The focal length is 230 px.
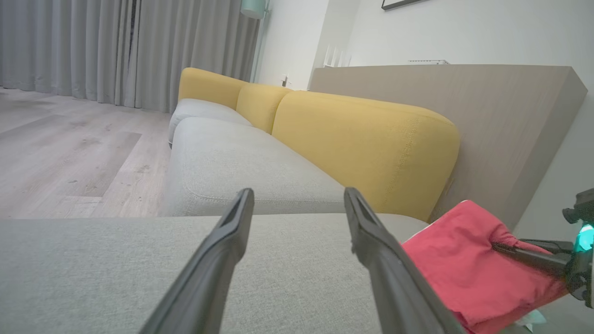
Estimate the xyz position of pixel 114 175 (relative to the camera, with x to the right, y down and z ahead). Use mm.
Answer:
(-929, -9, 1139)

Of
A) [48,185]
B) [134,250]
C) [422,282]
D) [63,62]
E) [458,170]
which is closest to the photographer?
[422,282]

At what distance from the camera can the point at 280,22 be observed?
98.58 inches

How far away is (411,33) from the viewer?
1.334m

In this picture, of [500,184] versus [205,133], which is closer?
[500,184]

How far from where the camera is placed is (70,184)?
96.8 cm

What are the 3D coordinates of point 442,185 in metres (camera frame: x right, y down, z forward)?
(0.532, 0.029, 0.821)

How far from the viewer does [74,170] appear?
1.077 meters

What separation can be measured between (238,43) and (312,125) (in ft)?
8.948

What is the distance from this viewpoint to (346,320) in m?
0.232

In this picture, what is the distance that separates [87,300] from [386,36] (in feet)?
6.111

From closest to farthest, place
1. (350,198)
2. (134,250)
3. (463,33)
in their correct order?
(350,198)
(134,250)
(463,33)

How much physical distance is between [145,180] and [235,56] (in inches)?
105.08

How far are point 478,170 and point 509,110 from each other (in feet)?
0.692

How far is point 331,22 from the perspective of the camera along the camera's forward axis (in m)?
1.729

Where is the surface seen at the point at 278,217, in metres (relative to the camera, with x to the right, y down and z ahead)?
(-0.036, 0.077, 0.436)

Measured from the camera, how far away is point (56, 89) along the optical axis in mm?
2475

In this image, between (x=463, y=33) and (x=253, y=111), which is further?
(x=253, y=111)

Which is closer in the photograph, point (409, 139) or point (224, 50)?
point (409, 139)

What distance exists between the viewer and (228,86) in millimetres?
2498

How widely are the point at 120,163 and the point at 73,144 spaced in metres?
0.394

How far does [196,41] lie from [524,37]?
3.275 m

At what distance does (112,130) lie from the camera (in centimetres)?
180.5
